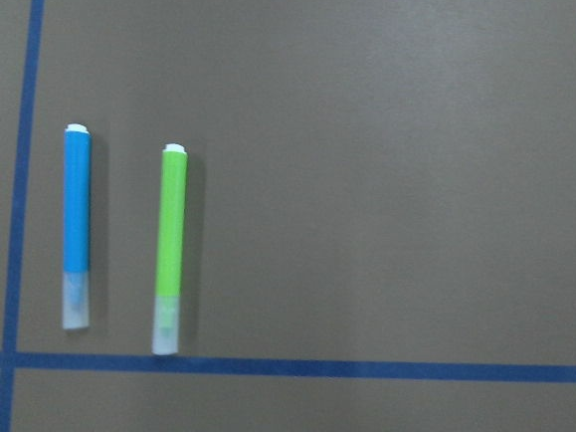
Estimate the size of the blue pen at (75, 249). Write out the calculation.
Real size ≈ 13.7 cm
Endpoints: (75, 329), (77, 125)
Apparent size = √((77 - 75)² + (329 - 125)²) = 204 px
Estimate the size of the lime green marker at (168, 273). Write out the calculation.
Real size ≈ 13.6 cm
Endpoints: (164, 355), (175, 144)
Apparent size = √((175 - 164)² + (355 - 144)²) = 211 px
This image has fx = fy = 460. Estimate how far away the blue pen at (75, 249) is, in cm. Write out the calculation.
Depth = focal length · real size / apparent size = 460 · 13.7 / 204 = 30.9 cm
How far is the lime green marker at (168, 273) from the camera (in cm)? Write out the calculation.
Depth = focal length · real size / apparent size = 460 · 13.6 / 211 = 29.6 cm
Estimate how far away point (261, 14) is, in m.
0.332
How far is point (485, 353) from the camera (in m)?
0.287
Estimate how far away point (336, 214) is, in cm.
30.6
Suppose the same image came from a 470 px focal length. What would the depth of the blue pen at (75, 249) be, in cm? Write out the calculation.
Depth = focal length · real size / apparent size = 470 · 13.7 / 204 = 31.6 cm
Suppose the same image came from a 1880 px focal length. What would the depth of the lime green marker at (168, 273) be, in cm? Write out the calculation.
Depth = focal length · real size / apparent size = 1880 · 13.6 / 211 = 121.2 cm
